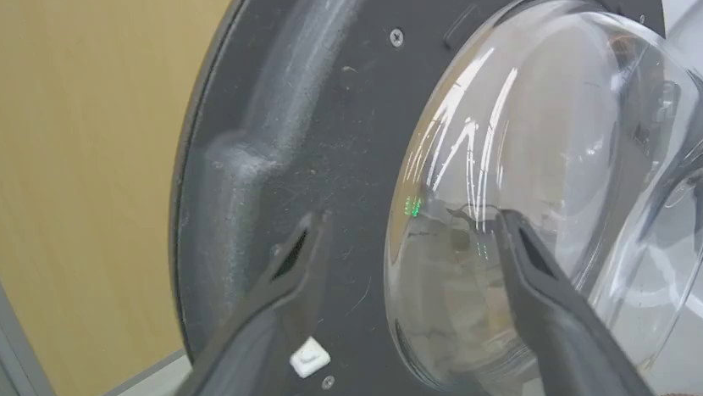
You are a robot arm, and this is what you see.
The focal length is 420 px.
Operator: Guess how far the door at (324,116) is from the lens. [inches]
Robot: 7.3
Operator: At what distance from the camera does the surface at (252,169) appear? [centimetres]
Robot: 17.9
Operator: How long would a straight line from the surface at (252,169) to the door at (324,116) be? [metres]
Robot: 0.038
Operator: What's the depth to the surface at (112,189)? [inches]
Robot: 27.3
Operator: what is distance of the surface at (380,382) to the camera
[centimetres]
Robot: 24.9
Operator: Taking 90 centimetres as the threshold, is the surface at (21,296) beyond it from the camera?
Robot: no
